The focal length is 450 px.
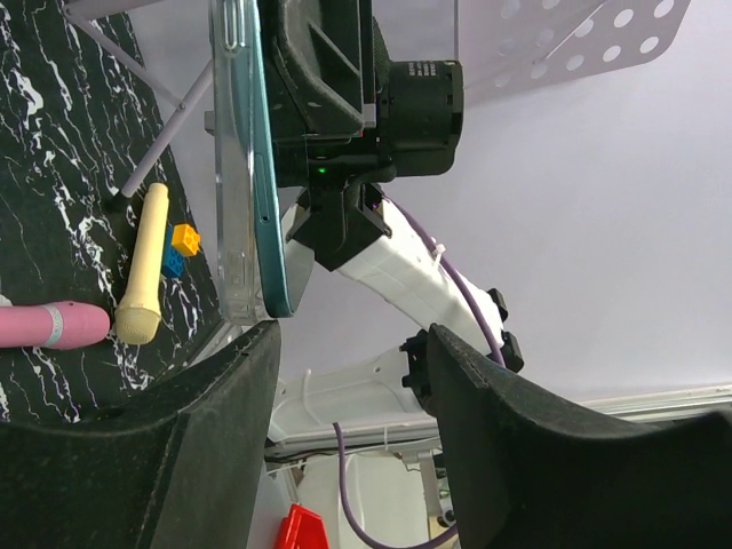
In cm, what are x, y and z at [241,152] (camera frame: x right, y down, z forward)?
(-3.1, -3.3, 11.9)

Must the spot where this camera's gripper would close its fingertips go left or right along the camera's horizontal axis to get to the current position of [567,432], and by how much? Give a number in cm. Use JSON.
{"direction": "right", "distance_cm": 3.0}

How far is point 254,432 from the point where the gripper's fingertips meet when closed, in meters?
0.049

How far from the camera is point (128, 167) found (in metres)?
0.595

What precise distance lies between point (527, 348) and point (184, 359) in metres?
0.596

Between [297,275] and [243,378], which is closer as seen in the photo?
[243,378]

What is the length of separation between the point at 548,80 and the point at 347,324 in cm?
50.8

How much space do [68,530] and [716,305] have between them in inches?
38.21

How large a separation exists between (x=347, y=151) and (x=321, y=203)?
3.9cm

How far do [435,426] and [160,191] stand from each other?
2.116ft

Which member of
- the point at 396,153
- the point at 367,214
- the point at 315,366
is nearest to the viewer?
the point at 396,153

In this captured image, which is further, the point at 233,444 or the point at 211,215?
the point at 211,215

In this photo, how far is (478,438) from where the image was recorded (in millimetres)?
87

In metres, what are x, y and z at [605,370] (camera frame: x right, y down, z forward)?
(0.467, 0.173, 0.837)

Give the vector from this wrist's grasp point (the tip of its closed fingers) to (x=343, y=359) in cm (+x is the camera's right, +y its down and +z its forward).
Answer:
(-2.5, 14.0, 72.4)

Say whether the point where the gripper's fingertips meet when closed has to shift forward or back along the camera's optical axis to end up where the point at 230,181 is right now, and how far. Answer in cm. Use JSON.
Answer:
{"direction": "back", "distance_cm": 2.7}

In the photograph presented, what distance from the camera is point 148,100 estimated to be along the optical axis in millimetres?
669

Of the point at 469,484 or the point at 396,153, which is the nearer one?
the point at 469,484

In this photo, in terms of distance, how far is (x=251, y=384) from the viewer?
109 mm

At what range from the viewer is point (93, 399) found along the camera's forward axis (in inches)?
18.45

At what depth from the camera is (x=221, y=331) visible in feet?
2.613

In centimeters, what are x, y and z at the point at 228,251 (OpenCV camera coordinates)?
(-3.7, -0.8, 12.9)

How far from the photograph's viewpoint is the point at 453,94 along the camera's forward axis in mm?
273

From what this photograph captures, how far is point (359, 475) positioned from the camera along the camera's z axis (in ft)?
4.834

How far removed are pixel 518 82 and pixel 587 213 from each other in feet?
0.897

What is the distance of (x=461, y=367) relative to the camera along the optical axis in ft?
0.335

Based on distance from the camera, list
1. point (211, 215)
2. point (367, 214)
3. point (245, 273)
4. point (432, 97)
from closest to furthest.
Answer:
1. point (245, 273)
2. point (432, 97)
3. point (367, 214)
4. point (211, 215)
